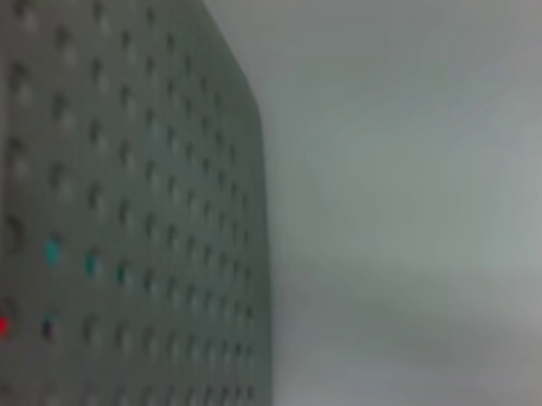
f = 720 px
Operator: Does the spot at 477,25 or the spot at 114,377 sit farther from the camera?
Robot: The spot at 477,25.
Operator: What distance is the spot at 96,372 from the camera at?
Robot: ~0.108 m.
Operator: Depth comparison between the spot at 100,44 and the spot at 44,319: which is farther?
Robot: The spot at 100,44.
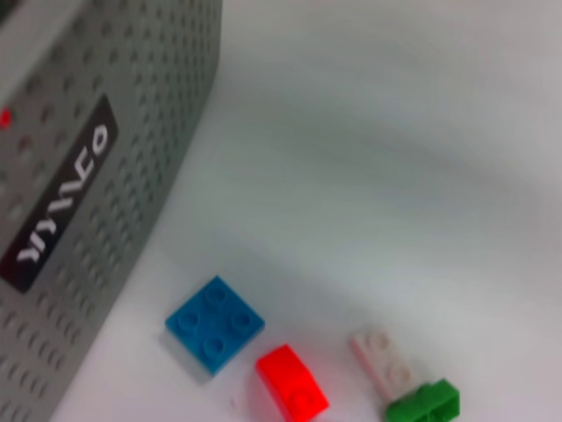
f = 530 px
Operator: Does the spot at 402,348 or the spot at 459,105 sit farther from the camera?
Robot: The spot at 459,105.
Operator: What distance is the spot at 247,370 from the camera at?
Robot: ~0.231 m.
Operator: Depth comparison between the spot at 221,338 and the spot at 106,80: which is farther?
Robot: The spot at 221,338.
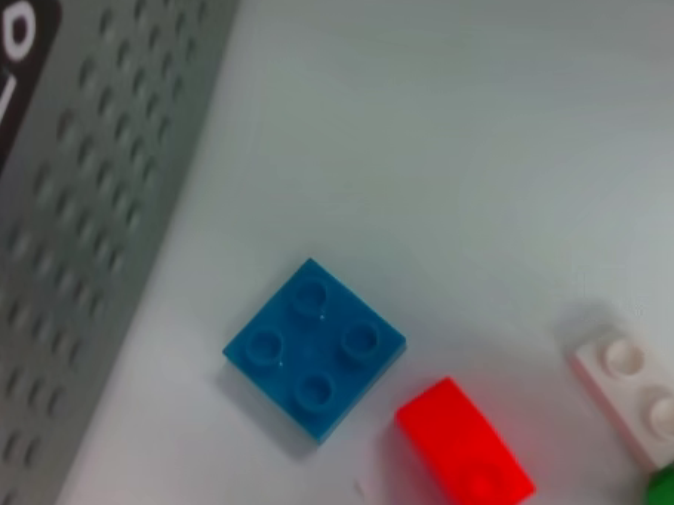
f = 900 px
Operator: Does the spot at 85,483 or the spot at 356,18 sit farther from the camera?
Robot: The spot at 356,18.
Operator: What distance is the spot at 456,163 from the camera at?
Robot: ~0.232 m.
Operator: Depth comparison between the spot at 366,190 and the spot at 55,228: which is farther?
Robot: The spot at 366,190.
